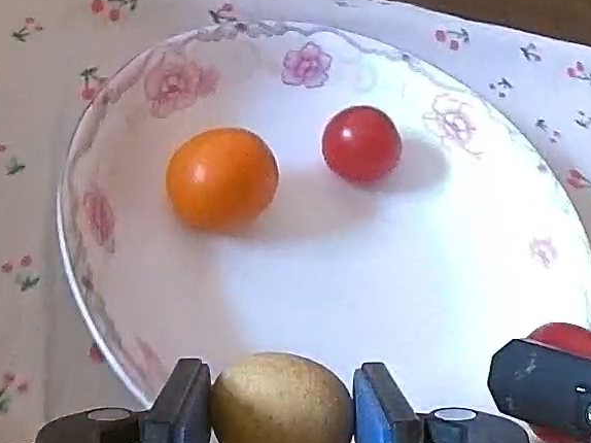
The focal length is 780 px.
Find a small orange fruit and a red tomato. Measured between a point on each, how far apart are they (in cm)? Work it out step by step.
Small orange fruit: pixel (223, 173), depth ≈ 24.3 cm
Red tomato: pixel (360, 136), depth ≈ 27.8 cm
Gap in the image plane ≈ 4.9 cm
Depth gap = 27.8 - 24.3 = 3.5 cm
Total distance = sqrt(gap in the image plane^2 + depth gap^2) = sqrt(4.9^2 + 3.5^2) = 6.0 cm
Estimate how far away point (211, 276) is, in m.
0.249
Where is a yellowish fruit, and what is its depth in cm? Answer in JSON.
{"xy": [280, 410], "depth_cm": 14.1}
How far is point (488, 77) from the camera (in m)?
0.368
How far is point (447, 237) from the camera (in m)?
0.290
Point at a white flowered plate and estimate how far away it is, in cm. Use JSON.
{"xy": [418, 271], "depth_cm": 27.7}
